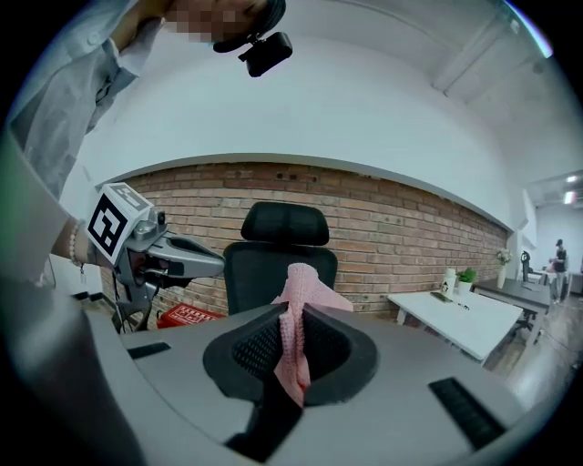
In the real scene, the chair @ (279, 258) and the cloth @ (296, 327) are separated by 57.2 centimeters, point to point.
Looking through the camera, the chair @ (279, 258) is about 66.0 centimeters away.
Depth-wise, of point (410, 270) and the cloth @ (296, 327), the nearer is the cloth @ (296, 327).
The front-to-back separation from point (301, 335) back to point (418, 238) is 68.2 centimeters.
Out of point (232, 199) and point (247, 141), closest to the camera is point (247, 141).
